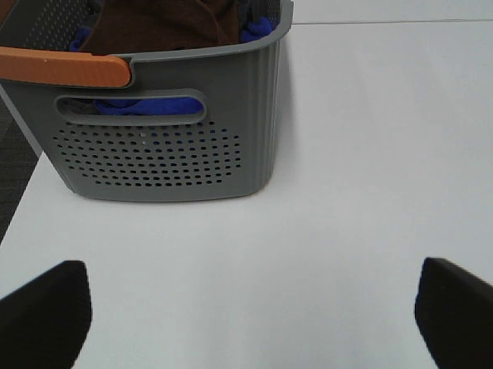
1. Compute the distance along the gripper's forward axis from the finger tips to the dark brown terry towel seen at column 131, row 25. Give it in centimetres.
40.3 centimetres.
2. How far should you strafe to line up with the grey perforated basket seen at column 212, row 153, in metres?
0.036 metres left.
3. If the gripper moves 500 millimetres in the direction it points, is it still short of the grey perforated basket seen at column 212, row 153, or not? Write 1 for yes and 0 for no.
0
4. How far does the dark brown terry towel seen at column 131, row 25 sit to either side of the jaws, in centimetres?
13.4 centimetres left.
